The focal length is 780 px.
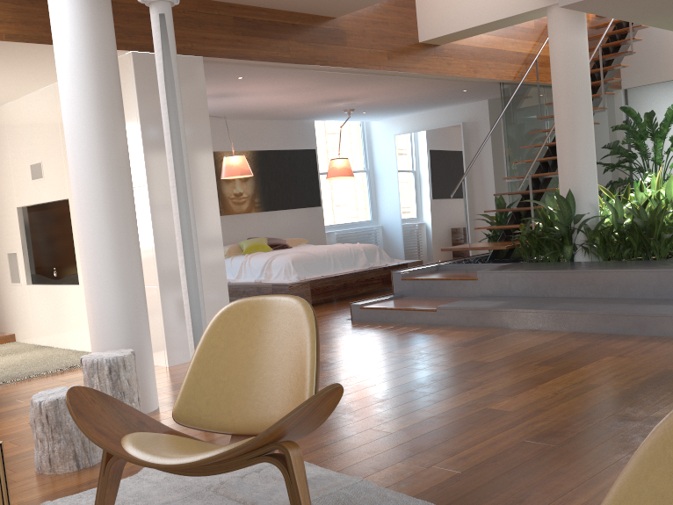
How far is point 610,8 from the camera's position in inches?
221

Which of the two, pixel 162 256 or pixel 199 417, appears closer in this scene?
pixel 199 417

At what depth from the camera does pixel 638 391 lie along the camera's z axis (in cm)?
379

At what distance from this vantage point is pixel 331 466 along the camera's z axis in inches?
123

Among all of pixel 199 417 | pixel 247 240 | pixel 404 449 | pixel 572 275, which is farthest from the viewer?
pixel 247 240

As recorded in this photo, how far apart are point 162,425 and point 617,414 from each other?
200 centimetres

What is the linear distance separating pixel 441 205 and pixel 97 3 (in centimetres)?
802

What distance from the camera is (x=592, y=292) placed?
6.01 meters

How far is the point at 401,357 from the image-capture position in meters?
5.18

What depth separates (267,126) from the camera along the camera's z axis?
1100 centimetres

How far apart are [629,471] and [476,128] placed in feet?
34.1

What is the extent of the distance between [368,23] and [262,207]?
163 inches

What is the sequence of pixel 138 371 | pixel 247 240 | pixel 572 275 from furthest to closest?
pixel 247 240, pixel 572 275, pixel 138 371

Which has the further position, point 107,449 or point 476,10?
point 476,10

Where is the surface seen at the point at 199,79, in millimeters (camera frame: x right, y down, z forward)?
(-1038, -1307, 5934)

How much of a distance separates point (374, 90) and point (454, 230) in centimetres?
314

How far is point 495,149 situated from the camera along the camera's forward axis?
11139 mm

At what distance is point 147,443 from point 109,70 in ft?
8.26

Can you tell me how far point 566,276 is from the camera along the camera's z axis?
6.16 metres

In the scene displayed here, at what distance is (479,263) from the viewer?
769 cm

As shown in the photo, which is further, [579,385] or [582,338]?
[582,338]

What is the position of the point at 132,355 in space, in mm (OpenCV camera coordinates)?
(-1027, 517, 3917)

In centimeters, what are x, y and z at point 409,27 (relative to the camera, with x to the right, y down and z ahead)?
(72, -219, 764)
